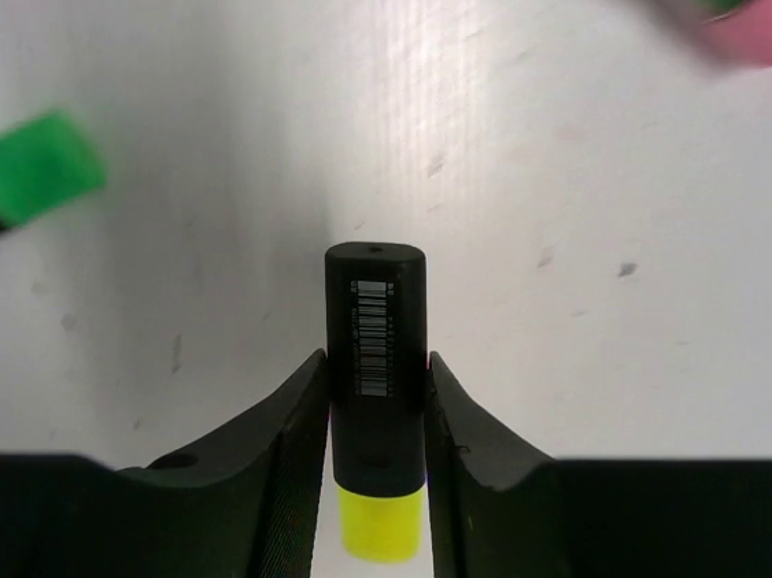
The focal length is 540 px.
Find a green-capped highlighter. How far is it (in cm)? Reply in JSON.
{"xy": [36, 166], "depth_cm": 17.4}
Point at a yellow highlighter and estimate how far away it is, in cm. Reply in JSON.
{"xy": [375, 281], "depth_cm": 12.3}
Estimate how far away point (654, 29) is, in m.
0.200
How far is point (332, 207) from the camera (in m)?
0.207
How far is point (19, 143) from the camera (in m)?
0.174
